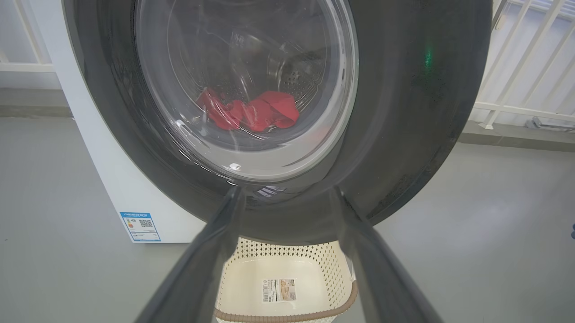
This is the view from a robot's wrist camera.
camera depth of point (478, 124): 1.390m.
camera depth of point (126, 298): 0.477m.
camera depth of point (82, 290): 0.480m.
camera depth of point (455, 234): 0.710m.
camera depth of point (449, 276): 0.586m.
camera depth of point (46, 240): 0.570m.
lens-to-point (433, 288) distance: 0.552m.
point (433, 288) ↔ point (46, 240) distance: 1.055m.
